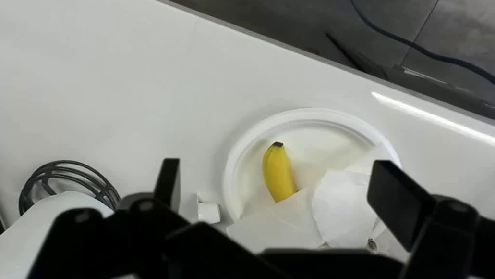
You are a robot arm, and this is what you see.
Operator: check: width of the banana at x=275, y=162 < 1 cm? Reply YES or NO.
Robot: NO
